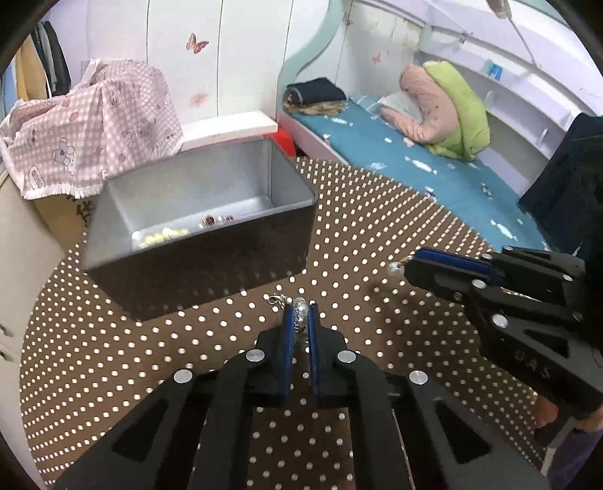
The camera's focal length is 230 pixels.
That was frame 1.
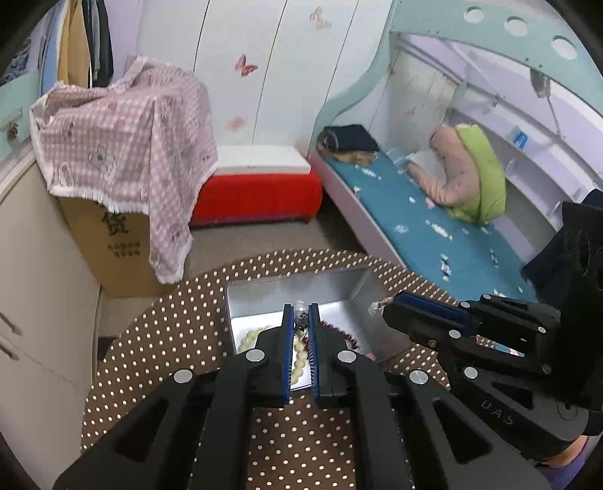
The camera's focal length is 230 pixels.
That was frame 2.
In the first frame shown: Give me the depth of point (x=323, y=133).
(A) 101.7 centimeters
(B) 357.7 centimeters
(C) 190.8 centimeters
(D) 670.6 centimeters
(A)

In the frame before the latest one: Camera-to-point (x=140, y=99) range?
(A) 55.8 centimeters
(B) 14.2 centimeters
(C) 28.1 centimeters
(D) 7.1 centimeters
(A)

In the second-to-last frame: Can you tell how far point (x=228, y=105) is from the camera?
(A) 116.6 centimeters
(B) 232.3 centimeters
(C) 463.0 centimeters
(A)

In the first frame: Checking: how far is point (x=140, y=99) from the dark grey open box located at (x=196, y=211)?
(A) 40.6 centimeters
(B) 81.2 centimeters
(B)

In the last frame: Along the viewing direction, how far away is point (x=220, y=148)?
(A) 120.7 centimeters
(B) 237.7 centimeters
(A)

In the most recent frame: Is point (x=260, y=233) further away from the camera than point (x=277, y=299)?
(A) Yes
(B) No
(A)

